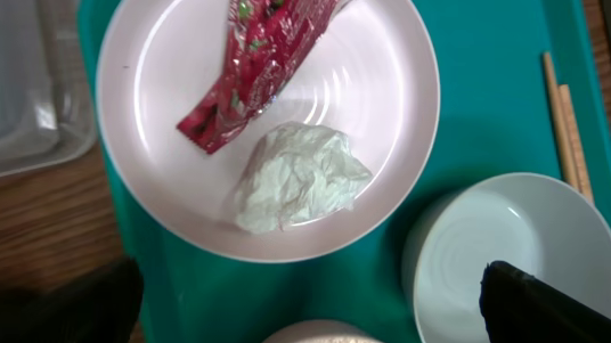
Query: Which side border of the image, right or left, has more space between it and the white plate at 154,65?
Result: Right
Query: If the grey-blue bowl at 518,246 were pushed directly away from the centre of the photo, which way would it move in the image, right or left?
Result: Right
